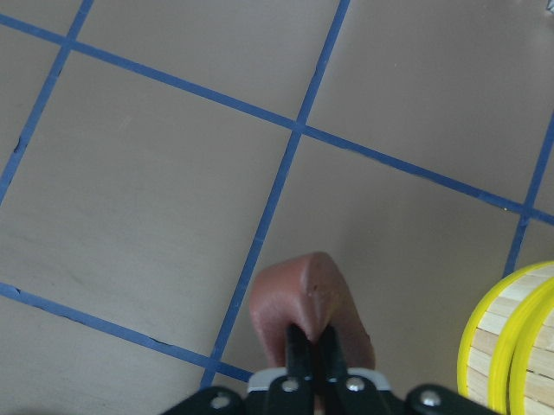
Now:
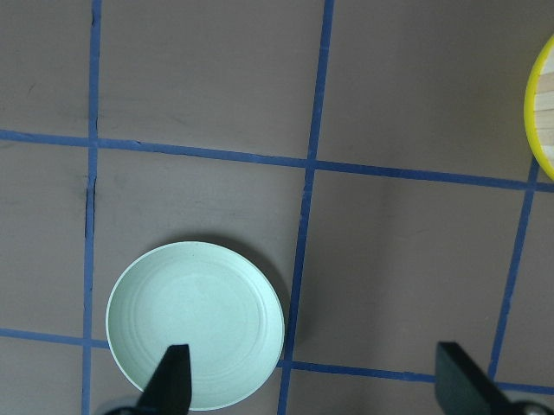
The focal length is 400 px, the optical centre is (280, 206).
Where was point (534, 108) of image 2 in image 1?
[468, 362]
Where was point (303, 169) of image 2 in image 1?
[201, 369]
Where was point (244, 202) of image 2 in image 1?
[120, 393]
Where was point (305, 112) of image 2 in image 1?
[220, 303]
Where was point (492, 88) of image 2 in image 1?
[428, 326]
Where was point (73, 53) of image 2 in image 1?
out of view
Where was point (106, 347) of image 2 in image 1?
out of view
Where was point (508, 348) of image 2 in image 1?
out of view
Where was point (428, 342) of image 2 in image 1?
out of view
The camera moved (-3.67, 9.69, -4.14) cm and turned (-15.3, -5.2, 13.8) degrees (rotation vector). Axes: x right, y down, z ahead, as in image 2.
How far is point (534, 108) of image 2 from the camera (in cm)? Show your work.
Same point in image 1: (468, 362)
Lens distortion: small
Without the rotation = (468, 362) rotated by (15.3, 5.2, -13.8) degrees = (523, 201)
Shift in y = 201 - 108 = 93 px
Pixels from centre = 201 - 206 = -5 px
Depth = (focal length · move down - pixels from centre · move ahead) / shift = (400 · 9.69 - (-5) · (-4.14)) / 93 = (3876 - 20.7) / 93 = 3855.3 / 93 = 41.5 cm
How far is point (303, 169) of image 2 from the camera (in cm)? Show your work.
Same point in image 1: (201, 369)
Lens distortion: small
Without the rotation = (201, 369) rotated by (15.3, 5.2, -13.8) degrees = (268, 263)
Shift in y = 263 - 169 = 94 px
Pixels from centre = 263 - 206 = 57 px
Depth = (focal length · move down - pixels from centre · move ahead) / shift = (400 · 9.69 - 57 · (-4.14)) / 94 = (3876 - (-235.98)) / 94 = 4111.98 / 94 = 43.7 cm
